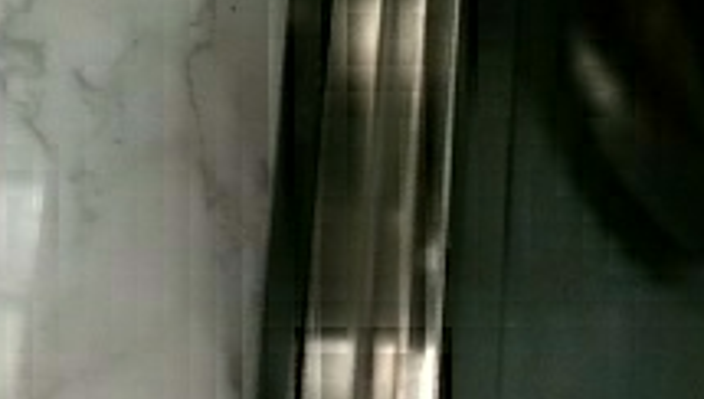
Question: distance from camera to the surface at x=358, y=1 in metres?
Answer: Approximately 0.227 meters.

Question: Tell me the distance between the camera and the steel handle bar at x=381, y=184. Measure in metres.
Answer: Looks like 0.225 meters.

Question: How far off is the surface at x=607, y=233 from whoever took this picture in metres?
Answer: 0.269 meters or so.

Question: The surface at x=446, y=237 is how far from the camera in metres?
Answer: About 0.231 meters from the camera.

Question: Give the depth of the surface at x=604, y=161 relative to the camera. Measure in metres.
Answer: About 0.267 meters.

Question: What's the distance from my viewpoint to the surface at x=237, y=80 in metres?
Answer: I'd estimate 0.258 meters.

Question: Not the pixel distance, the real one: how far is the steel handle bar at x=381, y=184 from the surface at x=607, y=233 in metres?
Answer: The distance is about 0.077 meters.

